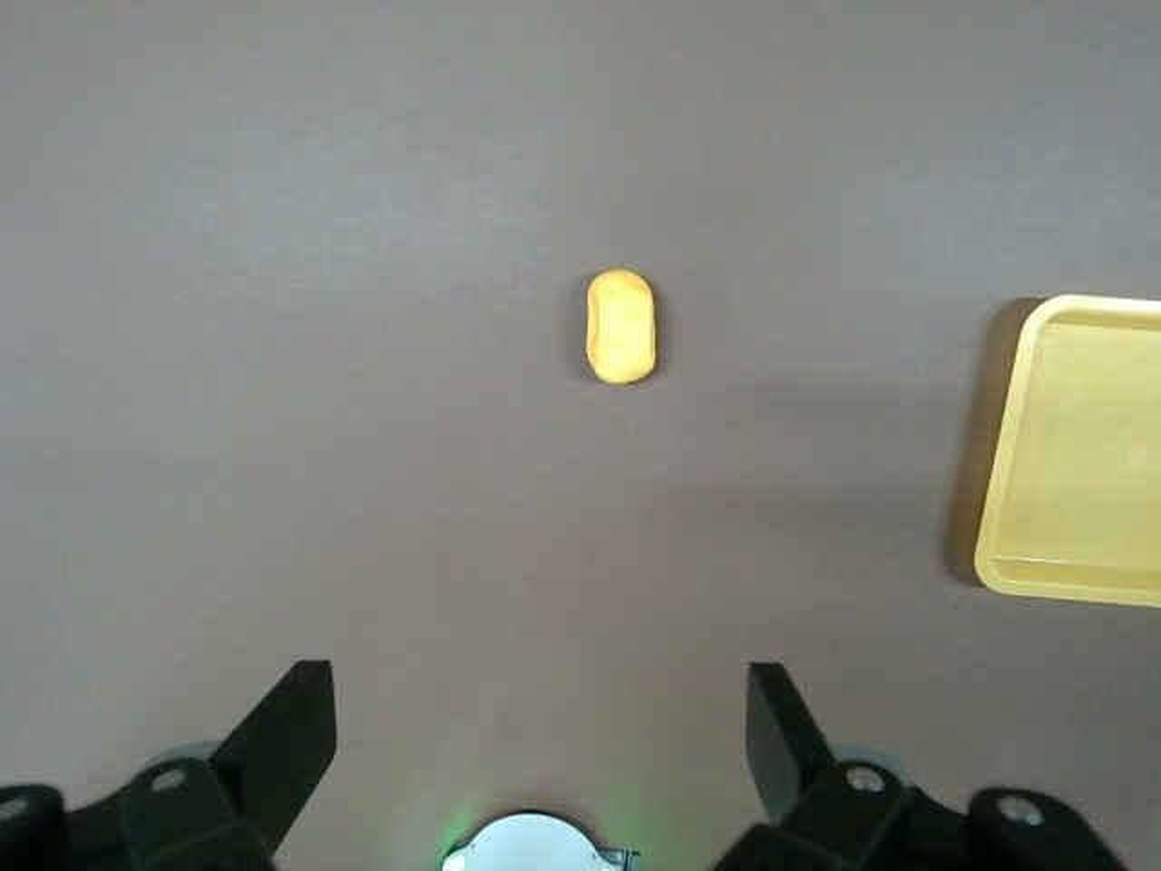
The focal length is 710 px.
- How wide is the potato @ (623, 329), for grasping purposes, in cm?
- Roughly 5.8 cm.
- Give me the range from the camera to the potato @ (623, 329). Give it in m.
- Roughly 0.567 m.
